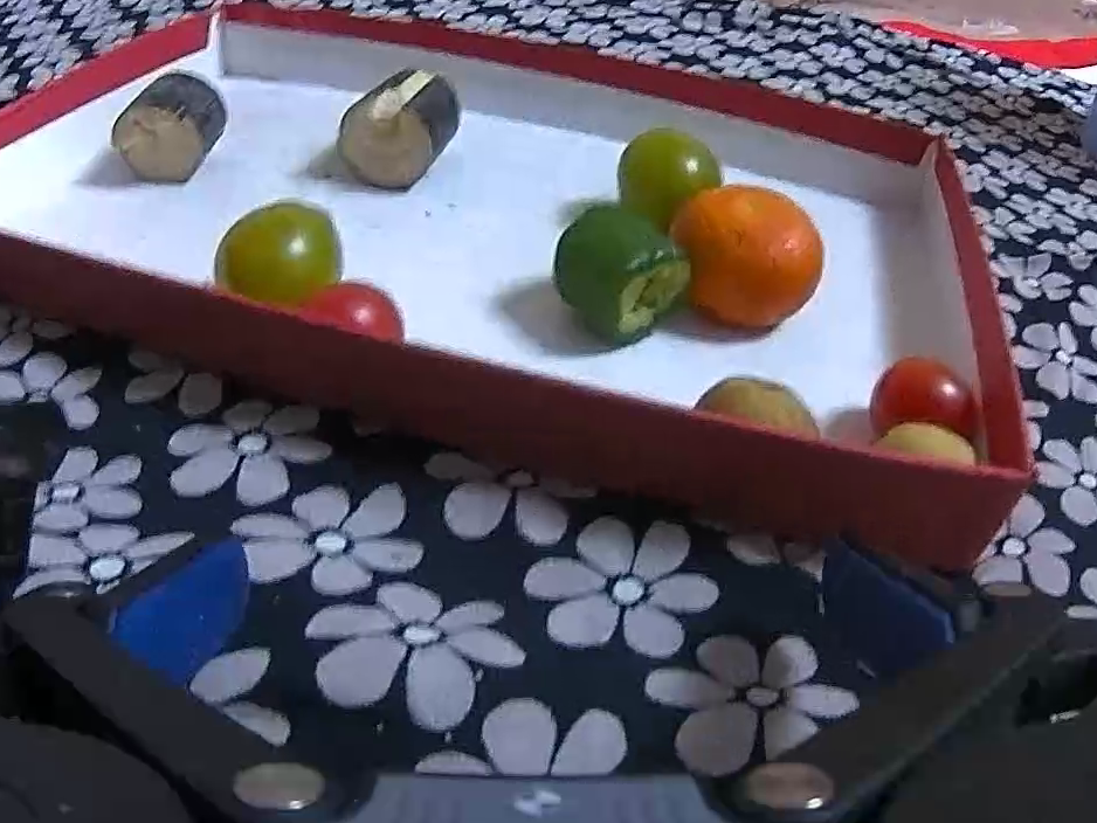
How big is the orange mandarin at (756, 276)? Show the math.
Actual size ≈ 4.2 cm
Opposite edges: (733, 184), (769, 328)
Size in pixels = √((769 - 733)² + (328 - 184)²) = 148 px
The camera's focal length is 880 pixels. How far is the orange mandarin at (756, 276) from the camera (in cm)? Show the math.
Depth = focal length · actual size / size in pixels = 880 · 4.2 / 148 = 25.0 cm
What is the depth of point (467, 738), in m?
0.13
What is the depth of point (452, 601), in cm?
16.6
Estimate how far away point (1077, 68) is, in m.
1.26
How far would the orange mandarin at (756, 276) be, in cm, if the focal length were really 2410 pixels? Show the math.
Depth = focal length · actual size / size in pixels = 2410 · 4.2 / 148 = 68.4 cm
